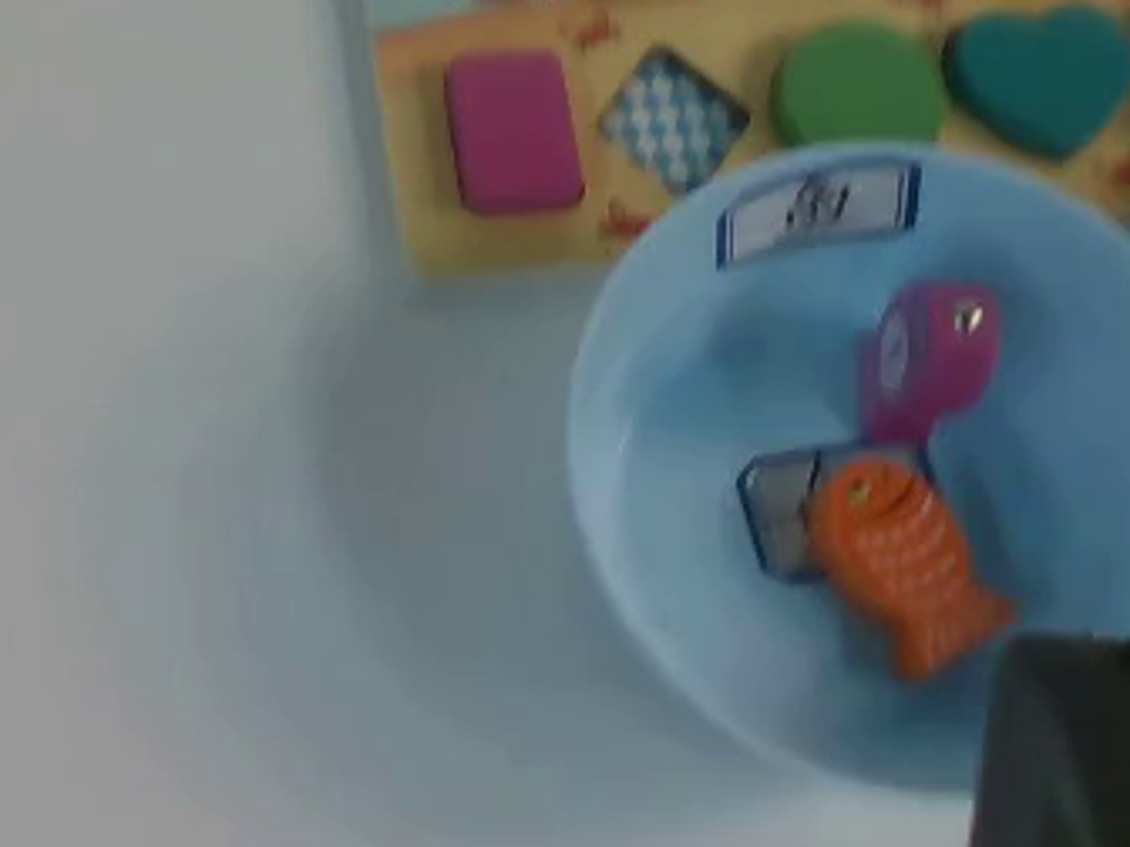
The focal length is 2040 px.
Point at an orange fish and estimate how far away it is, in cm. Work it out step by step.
Location: (886, 539)
Edges: (841, 468), (961, 655)
Apparent size = √((961 − 841)² + (655 − 468)²) = 222 px
Real size ≈ 4.0 cm
Depth = focal length × real size / apparent size = 2040 × 4.0 / 222 = 36.8 cm
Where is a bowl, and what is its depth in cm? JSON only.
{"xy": [1104, 472], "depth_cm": 38.4}
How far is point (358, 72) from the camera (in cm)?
42.1
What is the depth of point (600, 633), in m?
0.383
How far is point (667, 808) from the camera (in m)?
0.372
